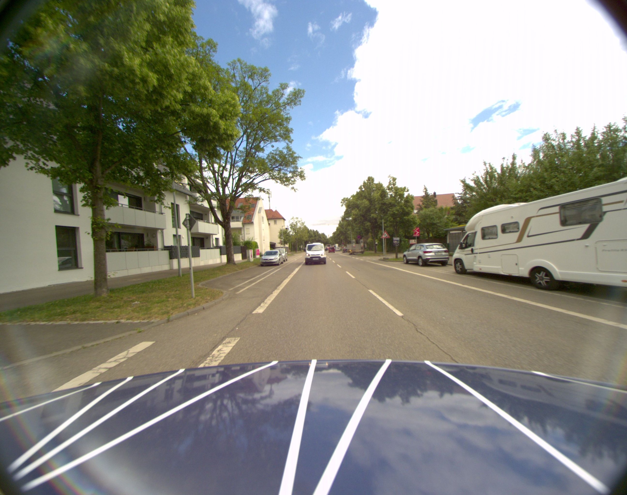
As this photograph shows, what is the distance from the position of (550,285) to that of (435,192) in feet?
162

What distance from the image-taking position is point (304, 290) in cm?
870

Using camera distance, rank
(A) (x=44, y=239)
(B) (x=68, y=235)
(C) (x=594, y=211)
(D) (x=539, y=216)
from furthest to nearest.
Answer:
1. (B) (x=68, y=235)
2. (A) (x=44, y=239)
3. (D) (x=539, y=216)
4. (C) (x=594, y=211)

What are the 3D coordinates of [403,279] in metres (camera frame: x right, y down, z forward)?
(4.18, 1.40, 10.41)

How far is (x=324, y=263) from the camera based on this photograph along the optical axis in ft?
71.7

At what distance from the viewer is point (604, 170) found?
33.6 feet

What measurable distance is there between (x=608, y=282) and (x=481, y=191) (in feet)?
42.5

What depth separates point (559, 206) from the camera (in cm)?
612

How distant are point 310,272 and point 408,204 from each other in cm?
1214

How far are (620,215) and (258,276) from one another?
1376 cm

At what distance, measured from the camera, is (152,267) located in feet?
51.7

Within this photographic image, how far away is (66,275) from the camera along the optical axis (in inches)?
429

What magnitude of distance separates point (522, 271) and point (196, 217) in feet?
87.5

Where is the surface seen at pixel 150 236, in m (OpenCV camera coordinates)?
(-12.85, -1.06, 17.23)

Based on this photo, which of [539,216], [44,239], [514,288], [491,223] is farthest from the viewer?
[44,239]

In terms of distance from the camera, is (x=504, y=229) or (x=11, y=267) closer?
(x=504, y=229)

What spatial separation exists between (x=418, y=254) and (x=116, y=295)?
16288 mm

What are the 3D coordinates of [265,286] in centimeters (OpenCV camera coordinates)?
(-223, 165, 1004)

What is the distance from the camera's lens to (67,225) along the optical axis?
11.1 metres

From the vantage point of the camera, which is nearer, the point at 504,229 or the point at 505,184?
the point at 504,229

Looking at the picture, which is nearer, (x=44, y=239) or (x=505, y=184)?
(x=44, y=239)

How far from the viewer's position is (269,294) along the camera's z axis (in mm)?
8164

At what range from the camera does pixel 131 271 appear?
1396cm
